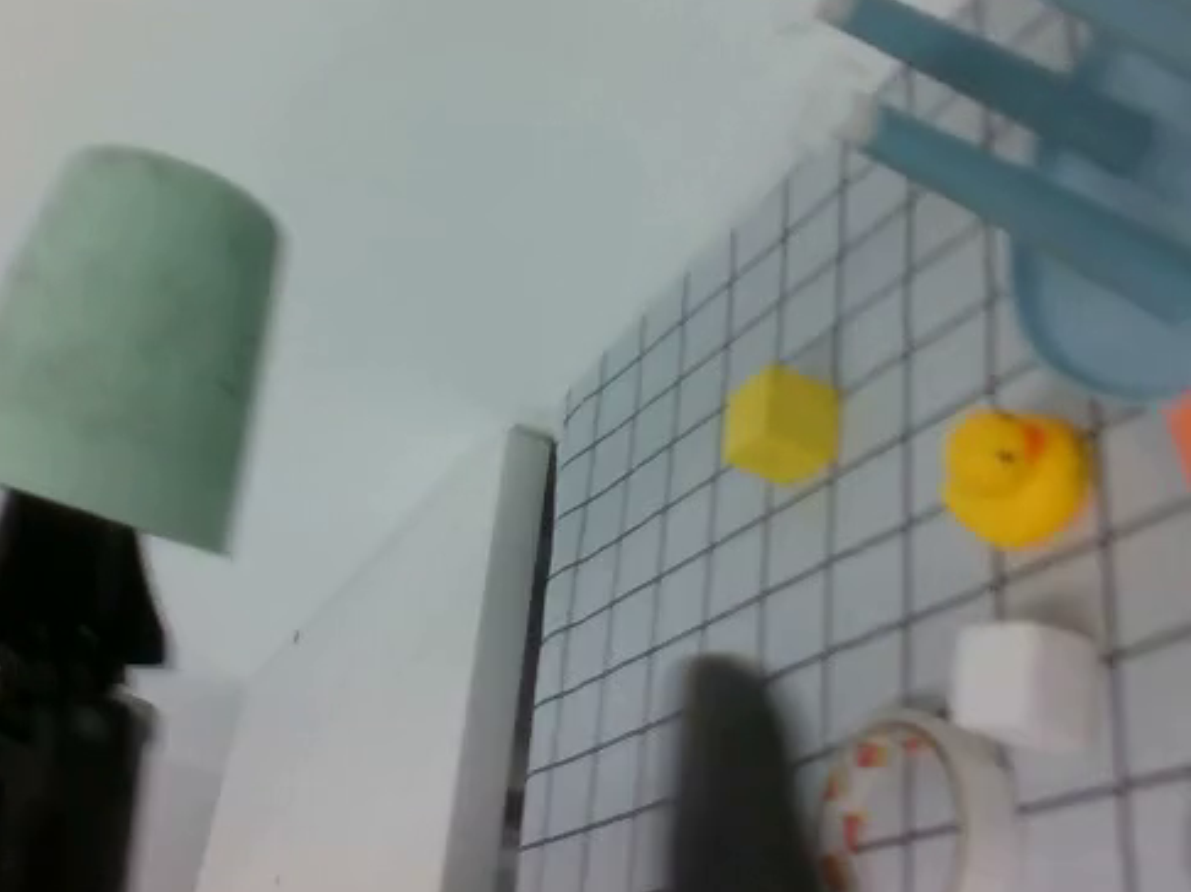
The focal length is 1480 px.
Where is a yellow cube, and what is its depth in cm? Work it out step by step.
Position in the image: (780, 427)
Edge pixels: (726, 403), (836, 445)
Apparent span = √((836 - 726)² + (445 - 403)²) = 118 px
Real span ≈ 4.9 cm
Distance from the camera = focal length · real span / apparent span = 1480 · 4.9 / 118 = 61.5 cm
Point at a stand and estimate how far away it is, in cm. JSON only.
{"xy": [1094, 324], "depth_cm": 47.5}
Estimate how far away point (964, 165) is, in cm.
42.1
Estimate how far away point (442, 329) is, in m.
0.92
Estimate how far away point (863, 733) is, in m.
0.50
